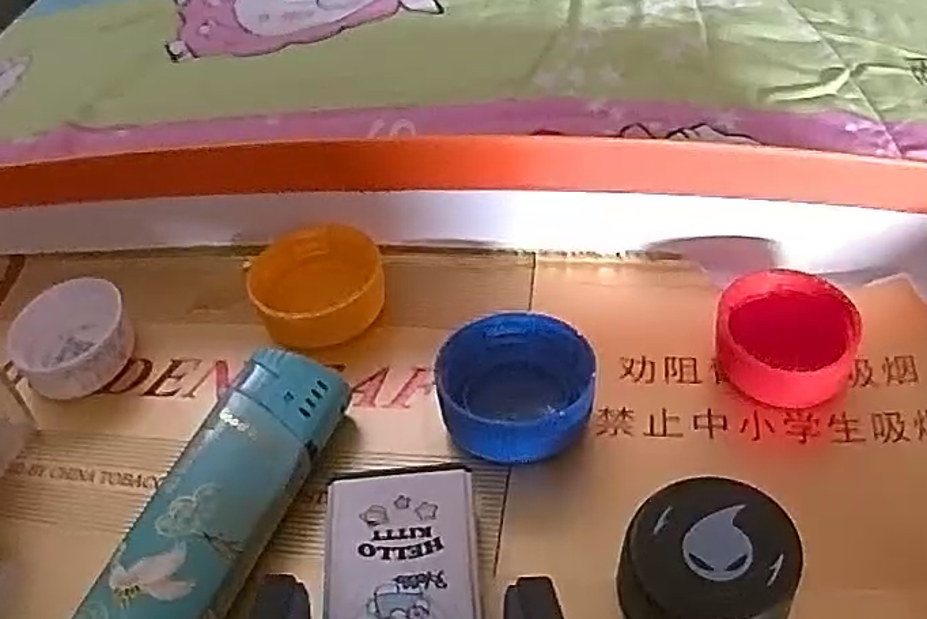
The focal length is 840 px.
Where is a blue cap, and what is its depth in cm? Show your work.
Position in the image: (514, 376)
Endpoints: (436, 387), (594, 387)
Apparent size = 594 - 436 = 158 px
True size ≈ 2.9 cm
Distance from the camera = focal length · true size / apparent size = 840 · 2.9 / 158 = 15.4 cm
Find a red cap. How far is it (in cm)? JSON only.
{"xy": [786, 332], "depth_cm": 16.1}
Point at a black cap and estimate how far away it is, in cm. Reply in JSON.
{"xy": [711, 559], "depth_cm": 12.2}
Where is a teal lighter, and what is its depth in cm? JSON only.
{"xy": [182, 559], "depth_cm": 13.4}
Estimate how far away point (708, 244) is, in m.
0.180
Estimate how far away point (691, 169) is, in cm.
17.0
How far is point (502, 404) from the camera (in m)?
0.156
